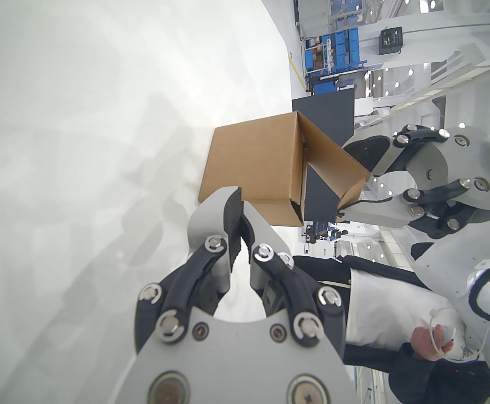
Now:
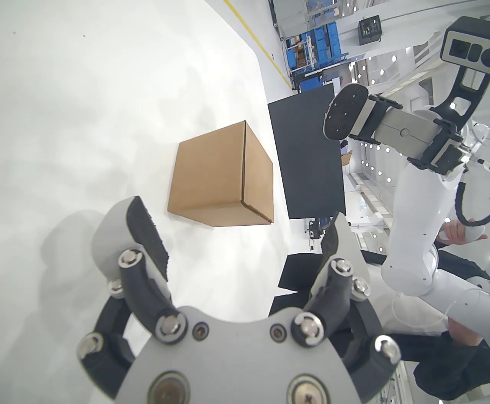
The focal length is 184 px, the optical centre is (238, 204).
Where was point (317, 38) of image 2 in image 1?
[337, 42]
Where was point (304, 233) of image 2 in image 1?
[300, 237]
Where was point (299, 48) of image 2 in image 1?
[318, 50]
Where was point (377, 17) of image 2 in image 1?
[400, 28]
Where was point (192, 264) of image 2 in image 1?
hidden
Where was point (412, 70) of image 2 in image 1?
[428, 86]
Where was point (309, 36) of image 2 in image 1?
[330, 39]
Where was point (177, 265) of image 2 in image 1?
hidden
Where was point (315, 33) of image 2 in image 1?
[335, 36]
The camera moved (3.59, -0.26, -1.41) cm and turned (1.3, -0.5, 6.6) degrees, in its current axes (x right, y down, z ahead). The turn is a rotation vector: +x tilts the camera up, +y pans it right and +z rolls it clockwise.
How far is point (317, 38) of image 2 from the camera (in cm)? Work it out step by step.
In image 1: (337, 42)
Lens distortion: too large to triangulate
Depth ≈ 494.9 cm
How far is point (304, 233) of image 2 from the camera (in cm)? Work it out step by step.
In image 1: (300, 237)
Lens distortion: small
With the camera's turn undone = (300, 237) rotated by (-1.3, 0.5, -6.6) degrees = (306, 234)
Parallax in x = 306 - 304 = 2 px, too small to triangulate
Depth ≈ 536.6 cm
